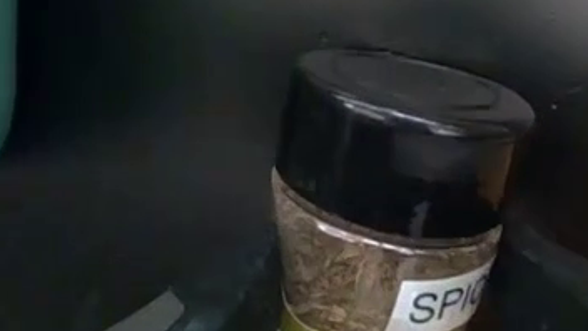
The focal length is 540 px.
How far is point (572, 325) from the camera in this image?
0.249 ft

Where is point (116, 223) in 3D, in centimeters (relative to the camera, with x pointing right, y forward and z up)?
(-5.0, 16.1, -1.6)

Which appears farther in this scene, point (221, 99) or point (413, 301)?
point (221, 99)

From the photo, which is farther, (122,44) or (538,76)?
(122,44)

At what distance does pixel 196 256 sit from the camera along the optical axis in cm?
15.7

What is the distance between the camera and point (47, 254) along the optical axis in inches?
6.81

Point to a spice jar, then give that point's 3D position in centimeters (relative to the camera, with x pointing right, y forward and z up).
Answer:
(385,234), at (1.4, 8.3, -1.1)

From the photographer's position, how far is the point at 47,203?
0.17m

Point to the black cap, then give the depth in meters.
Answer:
(396, 154), 0.079 meters

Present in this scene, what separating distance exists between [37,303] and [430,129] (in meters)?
0.15

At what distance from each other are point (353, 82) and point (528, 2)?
0.05 metres

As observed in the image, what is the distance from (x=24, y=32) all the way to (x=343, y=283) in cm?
11.0

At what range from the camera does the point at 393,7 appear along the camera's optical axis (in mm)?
116

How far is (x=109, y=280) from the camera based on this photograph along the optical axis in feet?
0.56

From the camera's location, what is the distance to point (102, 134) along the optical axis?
15.1 cm

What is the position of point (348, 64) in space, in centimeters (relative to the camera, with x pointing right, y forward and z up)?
(1.0, 9.8, 1.8)

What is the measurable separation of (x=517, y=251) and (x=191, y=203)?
0.09 meters

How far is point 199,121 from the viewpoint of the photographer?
14.0 centimetres

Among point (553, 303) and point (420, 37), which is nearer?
point (553, 303)
